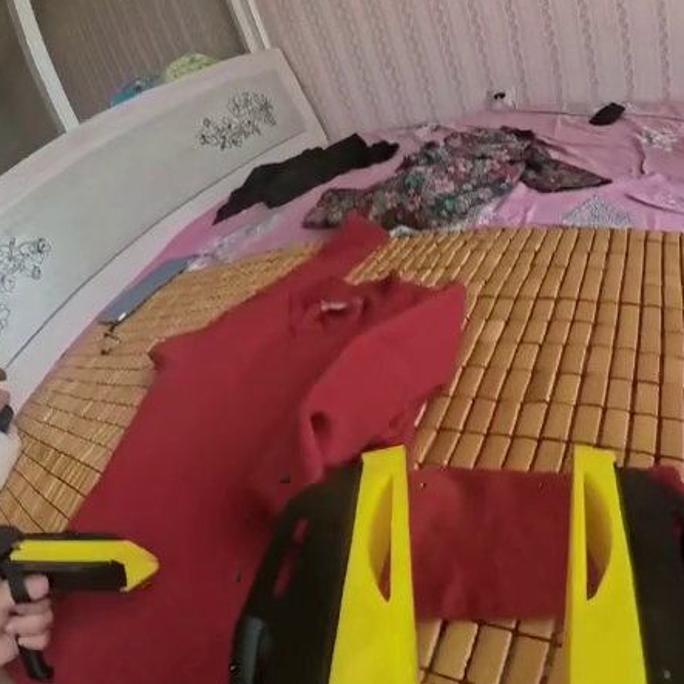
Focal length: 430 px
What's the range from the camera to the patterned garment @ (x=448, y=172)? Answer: about 0.748 meters
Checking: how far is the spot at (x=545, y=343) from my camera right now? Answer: about 0.389 meters
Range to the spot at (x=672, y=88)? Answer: about 1.086 meters
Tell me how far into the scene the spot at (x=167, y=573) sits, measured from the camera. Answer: about 0.358 meters
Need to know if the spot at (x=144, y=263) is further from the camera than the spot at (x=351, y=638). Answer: yes
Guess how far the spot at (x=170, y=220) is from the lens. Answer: about 1.439 meters
